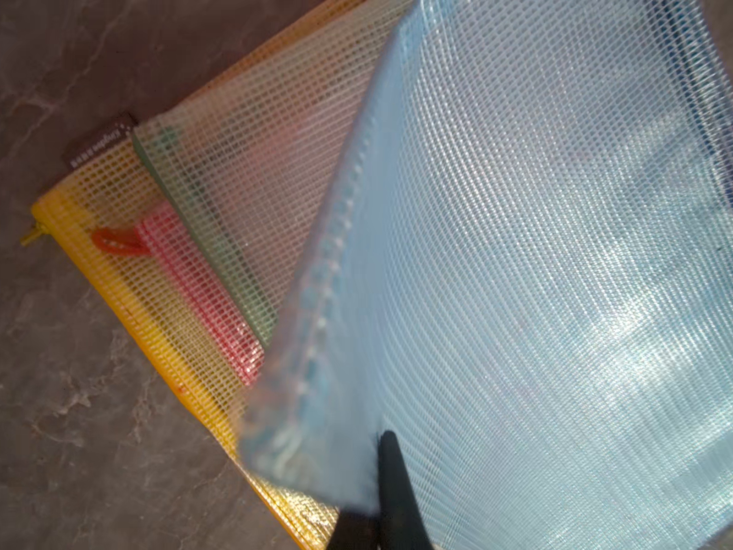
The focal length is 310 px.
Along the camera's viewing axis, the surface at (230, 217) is 15.0cm out.
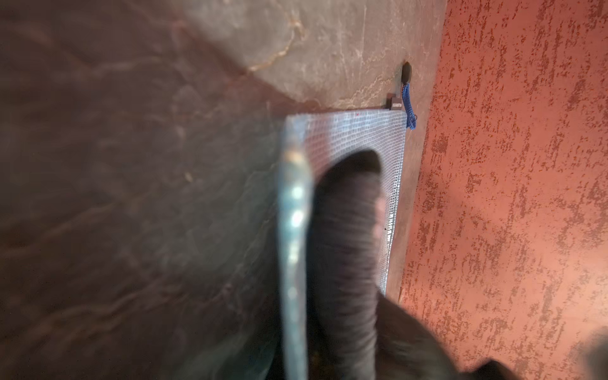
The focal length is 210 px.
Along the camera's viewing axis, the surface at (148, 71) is 3.9cm out.
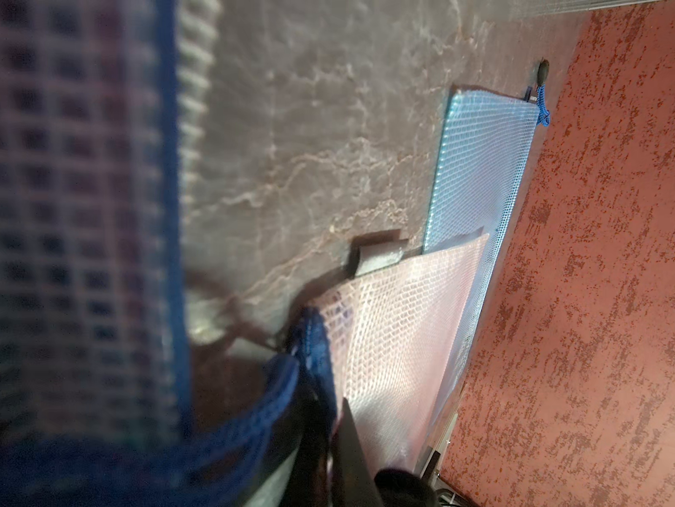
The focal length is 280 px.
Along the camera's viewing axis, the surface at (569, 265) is 54.7cm out.
